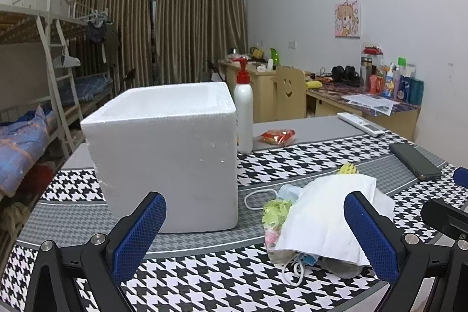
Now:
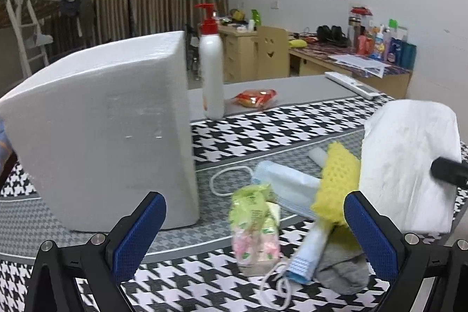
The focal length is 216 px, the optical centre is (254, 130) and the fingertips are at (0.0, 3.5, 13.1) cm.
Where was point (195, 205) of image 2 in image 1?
[237, 212]
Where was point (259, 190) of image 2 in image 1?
[283, 203]
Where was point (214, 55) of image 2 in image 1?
[246, 101]
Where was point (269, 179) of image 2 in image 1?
[290, 197]
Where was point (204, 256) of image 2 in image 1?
[241, 250]
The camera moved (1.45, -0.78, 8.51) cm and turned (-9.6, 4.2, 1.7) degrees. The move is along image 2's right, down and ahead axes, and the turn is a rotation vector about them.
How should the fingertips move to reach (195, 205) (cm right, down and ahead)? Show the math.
Same point in image 1: (237, 212)
Lens distortion: small
Corrected for the turn = (237, 212) rotated by (9.6, -4.2, -1.7) degrees = (224, 174)
Disparity in y = 174 − 205 = -31 px
Pixels from centre = 174 − 130 = 44 px
Depth = (focal length × move down − pixels from centre × move ahead) / disparity = (216 × (-0.78) − 44 × 8.51) / (-31) = (-168.48 − 374.44) / (-31) = -542.92 / (-31) = 17.5 cm
Right of the camera ≈ -5.1 cm
Down from the camera ≈ 6.5 cm
From the fingertips = (right, down, depth) − fingertips = (-5.1, 6.5, 17.5) − (0.0, 3.5, 13.1) = (-5.1, 3.0, 4.4) cm
Between the fingers? no
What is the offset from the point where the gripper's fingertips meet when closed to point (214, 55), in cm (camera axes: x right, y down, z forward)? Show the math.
Same point in image 1: (246, 101)
Lens distortion: too large to triangulate
Depth ≈ 31.6 cm
Right of the camera ≈ -6.3 cm
Down from the camera ≈ -11.5 cm
From the fingertips = (right, down, depth) − fingertips = (-6.3, -11.5, 31.6) − (0.0, 3.5, 13.1) = (-6.3, -15.0, 18.5) cm
Between the fingers? no
